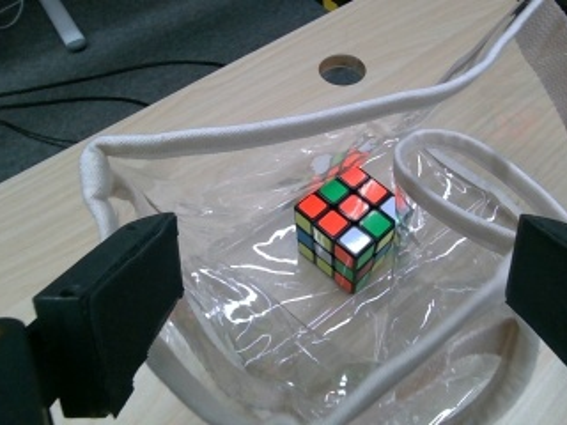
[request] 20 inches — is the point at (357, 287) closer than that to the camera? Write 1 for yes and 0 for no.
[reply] 1
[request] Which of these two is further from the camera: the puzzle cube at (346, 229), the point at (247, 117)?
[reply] point at (247, 117)
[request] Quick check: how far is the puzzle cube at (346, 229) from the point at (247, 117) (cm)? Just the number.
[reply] 18.4
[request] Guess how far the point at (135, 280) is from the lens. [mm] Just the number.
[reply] 74
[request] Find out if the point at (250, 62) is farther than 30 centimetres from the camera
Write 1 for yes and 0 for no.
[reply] 1
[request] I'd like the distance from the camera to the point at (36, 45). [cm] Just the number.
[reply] 149.2
